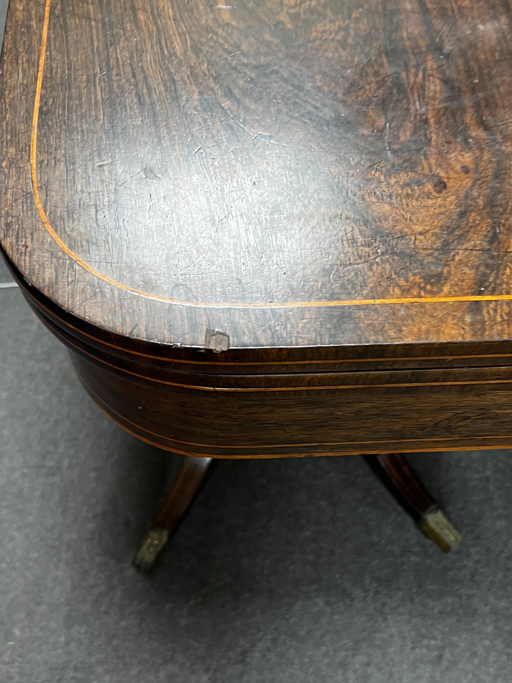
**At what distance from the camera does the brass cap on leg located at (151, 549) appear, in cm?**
126

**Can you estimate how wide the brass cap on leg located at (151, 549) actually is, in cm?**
3

